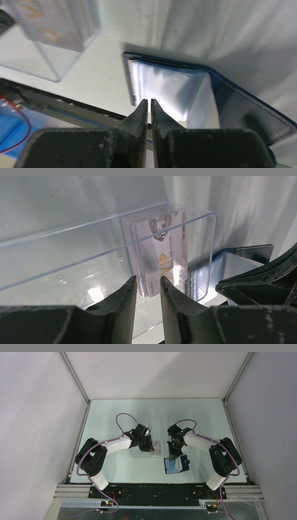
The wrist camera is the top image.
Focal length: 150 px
Measured in 3D, the distance from the spot at pixel (116, 24) to the spot at pixel (148, 54) is 40mm.
The spot at pixel (61, 93) is at a depth of 278mm.
The range from the camera to the spot at pixel (271, 9) is 92mm.
Straight-line distance, the spot at pixel (231, 111) to the spot at pixel (117, 19): 130mm.
A string stretched from the spot at pixel (61, 93) to the spot at pixel (86, 90) would measure 74mm.
The distance from the camera to the spot at pixel (117, 19) is 127mm.
The distance between the lens and the spot at pixel (86, 90) is 241mm.
